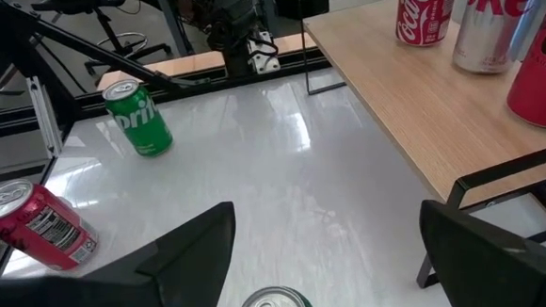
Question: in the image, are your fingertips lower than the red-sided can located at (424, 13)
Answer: Yes.

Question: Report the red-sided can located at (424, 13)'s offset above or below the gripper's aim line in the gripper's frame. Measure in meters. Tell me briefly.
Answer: You'd move 0.104m up.

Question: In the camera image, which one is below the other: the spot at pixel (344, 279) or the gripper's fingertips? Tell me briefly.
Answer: The spot at pixel (344, 279) appears below the gripper's fingertips in the camera image.

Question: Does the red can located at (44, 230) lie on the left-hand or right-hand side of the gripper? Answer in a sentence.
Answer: To bring the tool in line with the red can located at (44, 230), nudge it left.

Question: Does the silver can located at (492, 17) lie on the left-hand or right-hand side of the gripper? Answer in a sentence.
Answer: To bring the tool in line with the silver can located at (492, 17), nudge it right.

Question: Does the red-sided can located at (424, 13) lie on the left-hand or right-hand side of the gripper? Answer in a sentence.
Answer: To bring the tool in line with the red-sided can located at (424, 13), nudge it right.

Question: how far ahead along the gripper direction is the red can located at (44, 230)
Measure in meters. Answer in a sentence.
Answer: Ignoring sideways offset, the red can located at (44, 230) is ahead of the fingertips along the gripper's pointing direction by 0.206m.

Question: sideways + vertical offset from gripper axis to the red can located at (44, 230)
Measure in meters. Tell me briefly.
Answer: It's 0.306m left and 0.134m down.

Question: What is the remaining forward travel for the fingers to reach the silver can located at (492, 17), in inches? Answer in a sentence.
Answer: The forward distance from the fingertips along the tool axis to the silver can located at (492, 17) is 9.6in.

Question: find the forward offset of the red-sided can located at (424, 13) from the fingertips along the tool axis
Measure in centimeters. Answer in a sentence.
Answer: The axial distance from the jaws to the red-sided can located at (424, 13) is 32.4cm.

